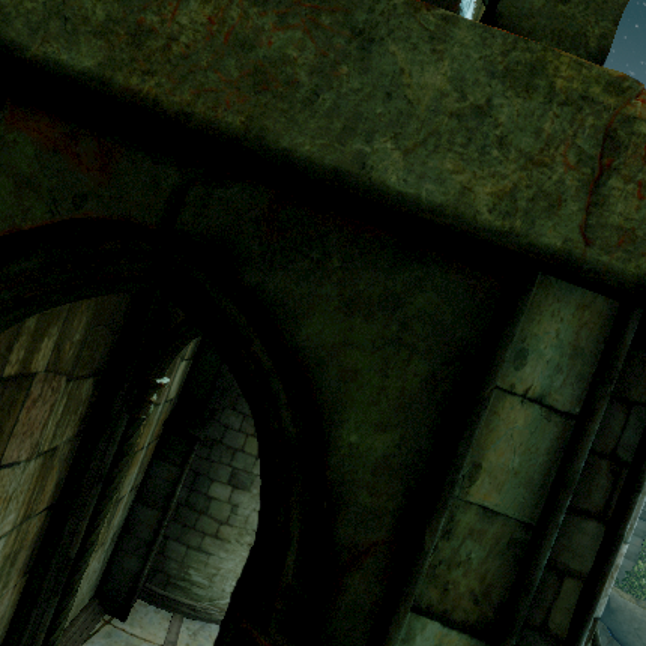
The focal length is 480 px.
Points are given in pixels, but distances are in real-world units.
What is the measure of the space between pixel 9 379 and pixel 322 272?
3.37 meters

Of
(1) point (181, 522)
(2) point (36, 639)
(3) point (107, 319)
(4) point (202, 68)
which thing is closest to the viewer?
(4) point (202, 68)

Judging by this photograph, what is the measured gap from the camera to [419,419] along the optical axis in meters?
1.98

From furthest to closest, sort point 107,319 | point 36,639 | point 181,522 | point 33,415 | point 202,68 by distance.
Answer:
point 181,522, point 36,639, point 107,319, point 33,415, point 202,68

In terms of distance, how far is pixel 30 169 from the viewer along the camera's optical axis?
6.56 feet

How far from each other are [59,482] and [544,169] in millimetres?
6126

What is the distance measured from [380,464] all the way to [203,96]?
63.3 inches

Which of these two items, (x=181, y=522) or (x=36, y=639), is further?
(x=181, y=522)

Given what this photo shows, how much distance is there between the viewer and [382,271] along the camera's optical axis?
200 centimetres

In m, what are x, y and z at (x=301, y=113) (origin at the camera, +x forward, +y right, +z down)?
(1.85, -0.08, -0.79)

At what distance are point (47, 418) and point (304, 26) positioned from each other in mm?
4588

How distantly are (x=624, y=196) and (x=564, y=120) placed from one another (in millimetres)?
362

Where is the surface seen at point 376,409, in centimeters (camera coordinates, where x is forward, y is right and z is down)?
(198, 22, 36)

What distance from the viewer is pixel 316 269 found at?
78.7 inches

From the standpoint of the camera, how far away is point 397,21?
1.86m

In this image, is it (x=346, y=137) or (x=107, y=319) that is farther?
(x=107, y=319)

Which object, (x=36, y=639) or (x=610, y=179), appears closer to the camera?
(x=610, y=179)

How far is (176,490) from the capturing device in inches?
374

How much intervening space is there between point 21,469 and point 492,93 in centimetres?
519

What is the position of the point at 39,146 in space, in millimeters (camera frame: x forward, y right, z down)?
(2004, -1182, -732)

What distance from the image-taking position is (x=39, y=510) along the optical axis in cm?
545

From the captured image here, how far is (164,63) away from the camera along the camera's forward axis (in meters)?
1.84

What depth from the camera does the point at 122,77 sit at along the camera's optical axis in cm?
184
